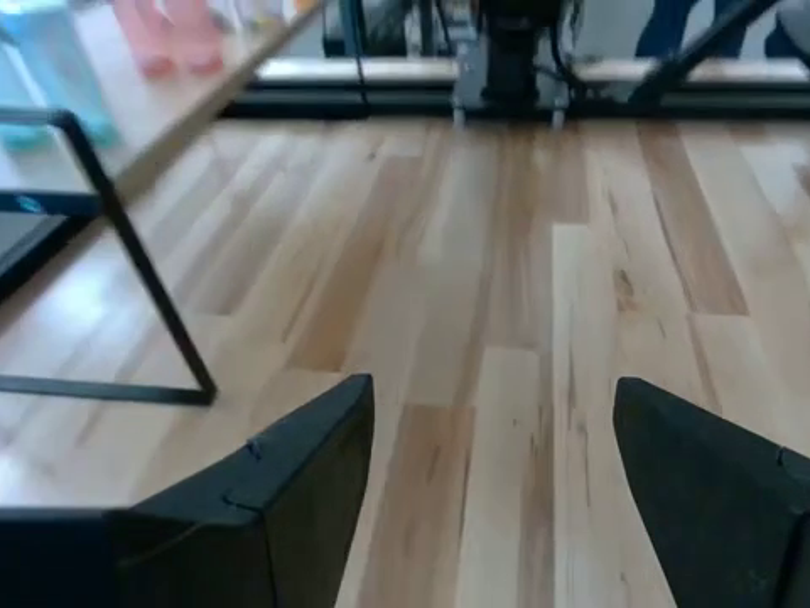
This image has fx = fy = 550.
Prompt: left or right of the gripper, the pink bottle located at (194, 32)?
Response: Left

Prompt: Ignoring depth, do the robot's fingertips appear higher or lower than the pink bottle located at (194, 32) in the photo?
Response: Lower

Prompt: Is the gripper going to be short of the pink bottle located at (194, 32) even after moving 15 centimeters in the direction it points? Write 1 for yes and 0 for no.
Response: 1

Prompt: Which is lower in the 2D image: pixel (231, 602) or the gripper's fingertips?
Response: Pixel (231, 602)

